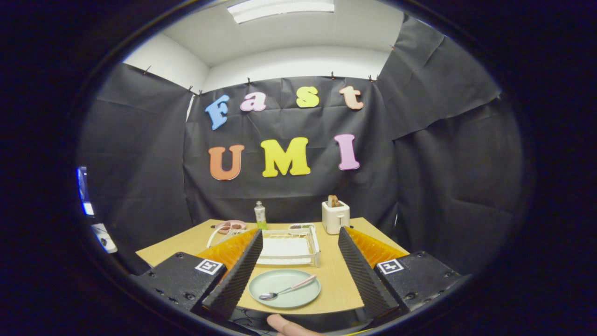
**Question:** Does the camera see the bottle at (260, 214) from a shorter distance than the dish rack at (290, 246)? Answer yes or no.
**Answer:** no

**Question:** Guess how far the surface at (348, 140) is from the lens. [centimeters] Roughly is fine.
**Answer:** 105

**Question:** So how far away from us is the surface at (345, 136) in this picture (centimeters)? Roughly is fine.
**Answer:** 106

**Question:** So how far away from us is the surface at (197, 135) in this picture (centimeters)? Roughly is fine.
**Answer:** 103

